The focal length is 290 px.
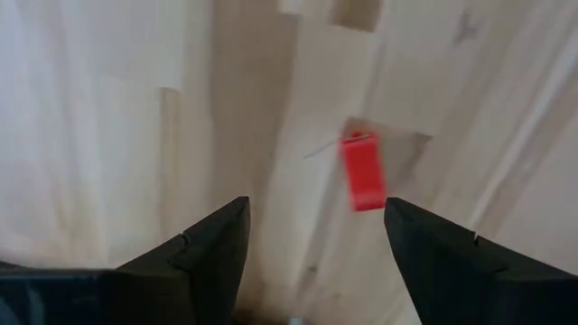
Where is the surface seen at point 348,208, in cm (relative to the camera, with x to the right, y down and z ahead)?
(3.5, 2.6, 18.1)

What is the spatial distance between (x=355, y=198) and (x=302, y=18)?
0.094m

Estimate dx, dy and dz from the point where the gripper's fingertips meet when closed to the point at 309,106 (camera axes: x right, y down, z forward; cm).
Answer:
(0.0, -5.1, 4.7)

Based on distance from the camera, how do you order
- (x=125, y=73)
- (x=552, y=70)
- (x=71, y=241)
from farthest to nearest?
(x=71, y=241), (x=125, y=73), (x=552, y=70)

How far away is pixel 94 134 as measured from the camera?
17.8 cm

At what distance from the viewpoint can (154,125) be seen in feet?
0.561

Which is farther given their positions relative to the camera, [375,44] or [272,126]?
[272,126]

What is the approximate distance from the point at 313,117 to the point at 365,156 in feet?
0.114

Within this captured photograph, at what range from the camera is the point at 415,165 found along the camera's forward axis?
165mm

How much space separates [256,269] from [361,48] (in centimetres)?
16.1

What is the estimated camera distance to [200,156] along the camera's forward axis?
0.177 meters

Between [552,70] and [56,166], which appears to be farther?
[56,166]

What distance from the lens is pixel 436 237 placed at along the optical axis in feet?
0.249

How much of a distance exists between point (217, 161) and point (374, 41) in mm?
109

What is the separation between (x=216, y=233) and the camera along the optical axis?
7.7cm

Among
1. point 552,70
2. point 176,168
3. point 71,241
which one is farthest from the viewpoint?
point 71,241

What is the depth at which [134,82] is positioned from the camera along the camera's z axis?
0.161 metres

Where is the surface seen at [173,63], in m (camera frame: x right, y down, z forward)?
(-0.062, -0.054, 0.155)

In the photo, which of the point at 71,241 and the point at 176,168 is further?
the point at 71,241

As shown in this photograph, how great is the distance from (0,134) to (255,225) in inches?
6.79

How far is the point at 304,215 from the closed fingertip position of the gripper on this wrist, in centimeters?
7.9

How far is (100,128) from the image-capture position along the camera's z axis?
6.92 inches

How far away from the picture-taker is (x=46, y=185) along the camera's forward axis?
199mm

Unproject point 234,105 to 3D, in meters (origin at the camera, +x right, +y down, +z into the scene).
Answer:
(-0.031, -0.033, 0.161)

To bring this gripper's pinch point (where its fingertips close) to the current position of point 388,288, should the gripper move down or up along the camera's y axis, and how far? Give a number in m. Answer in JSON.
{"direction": "down", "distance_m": 0.068}

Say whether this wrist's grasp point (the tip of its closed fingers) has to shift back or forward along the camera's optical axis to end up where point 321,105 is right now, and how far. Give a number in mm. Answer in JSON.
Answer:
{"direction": "forward", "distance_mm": 46}

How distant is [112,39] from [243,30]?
71mm
